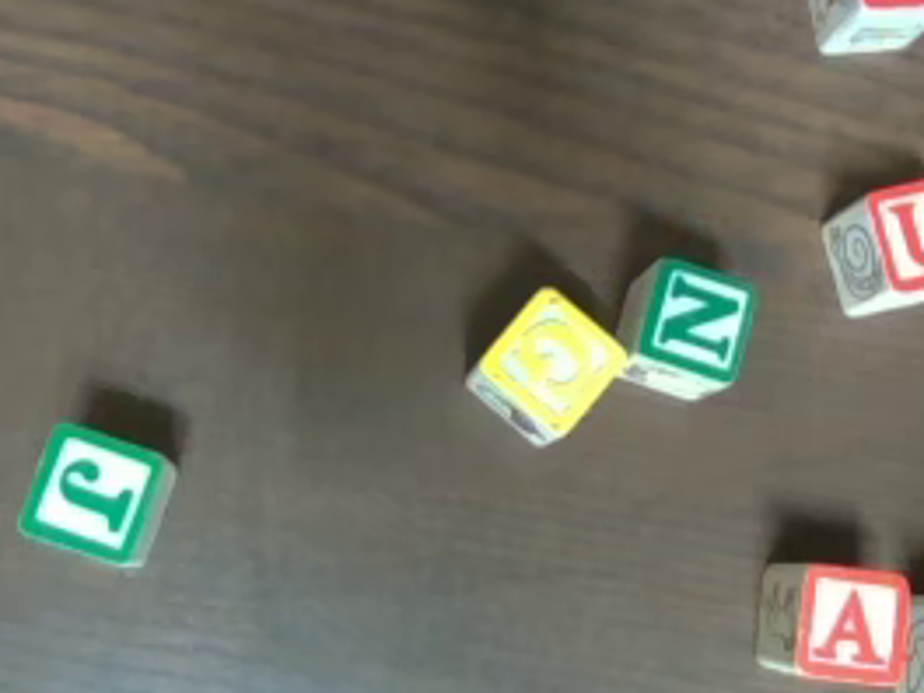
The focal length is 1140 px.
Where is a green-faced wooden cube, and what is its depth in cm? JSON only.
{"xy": [103, 488], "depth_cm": 29.0}
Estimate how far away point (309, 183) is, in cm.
33.4
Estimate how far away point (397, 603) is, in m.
0.33
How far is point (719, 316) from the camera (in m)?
0.31
